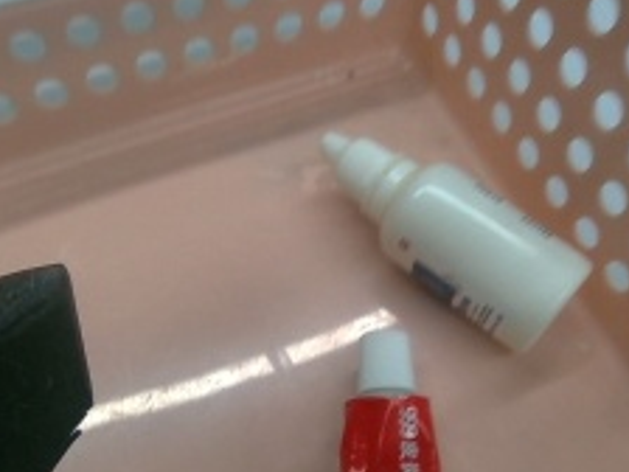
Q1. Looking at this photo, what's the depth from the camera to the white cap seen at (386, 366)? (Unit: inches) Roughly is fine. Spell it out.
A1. Six inches

